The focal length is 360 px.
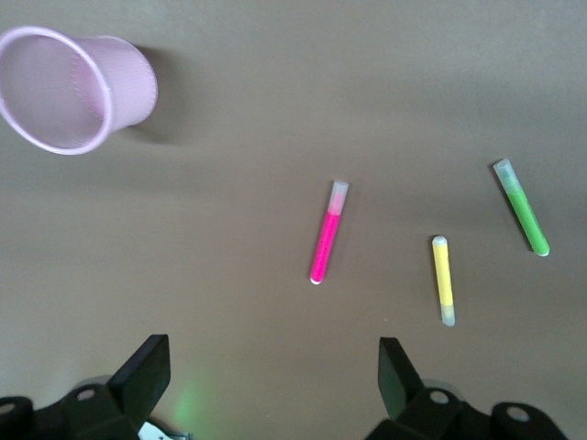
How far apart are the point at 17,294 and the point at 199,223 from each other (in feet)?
0.94

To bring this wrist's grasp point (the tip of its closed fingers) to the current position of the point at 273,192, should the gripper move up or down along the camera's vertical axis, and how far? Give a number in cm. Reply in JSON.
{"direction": "up", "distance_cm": 9.7}

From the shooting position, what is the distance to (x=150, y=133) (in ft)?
1.21

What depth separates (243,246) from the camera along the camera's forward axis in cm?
42.7

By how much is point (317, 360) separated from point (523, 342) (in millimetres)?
282

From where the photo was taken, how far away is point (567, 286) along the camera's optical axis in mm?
437

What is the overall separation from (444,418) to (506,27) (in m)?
0.35

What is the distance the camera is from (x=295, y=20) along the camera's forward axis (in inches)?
12.49

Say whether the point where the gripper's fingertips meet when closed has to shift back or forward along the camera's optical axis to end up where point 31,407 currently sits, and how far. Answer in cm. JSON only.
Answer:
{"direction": "back", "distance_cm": 4.8}

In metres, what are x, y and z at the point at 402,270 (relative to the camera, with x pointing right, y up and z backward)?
(0.130, -0.058, -0.435)

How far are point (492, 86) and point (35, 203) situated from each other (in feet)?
1.67

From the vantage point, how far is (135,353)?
134mm

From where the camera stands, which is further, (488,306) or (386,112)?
(488,306)

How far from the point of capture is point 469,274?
43.3 cm

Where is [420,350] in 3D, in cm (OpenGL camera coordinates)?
(17.4, -17.7, -49.4)

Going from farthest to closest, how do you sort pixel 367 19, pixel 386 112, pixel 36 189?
pixel 36 189
pixel 386 112
pixel 367 19

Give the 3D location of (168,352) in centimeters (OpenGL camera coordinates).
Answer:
(-5.8, -5.8, -16.1)

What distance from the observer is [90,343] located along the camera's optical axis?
51.1 cm

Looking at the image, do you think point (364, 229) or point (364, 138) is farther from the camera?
point (364, 229)

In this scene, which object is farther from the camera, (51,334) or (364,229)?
(51,334)

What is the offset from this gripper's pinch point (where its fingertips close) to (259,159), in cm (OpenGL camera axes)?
(-2.9, 13.1, -21.3)

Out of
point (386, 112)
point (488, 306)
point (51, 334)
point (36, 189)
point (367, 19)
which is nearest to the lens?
point (367, 19)

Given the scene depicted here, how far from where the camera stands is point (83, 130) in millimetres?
324

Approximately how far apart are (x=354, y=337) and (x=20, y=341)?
19.04 inches

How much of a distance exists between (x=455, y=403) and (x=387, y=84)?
0.30 meters

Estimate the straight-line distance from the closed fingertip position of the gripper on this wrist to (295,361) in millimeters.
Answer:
374

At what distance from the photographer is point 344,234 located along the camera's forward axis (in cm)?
41.5
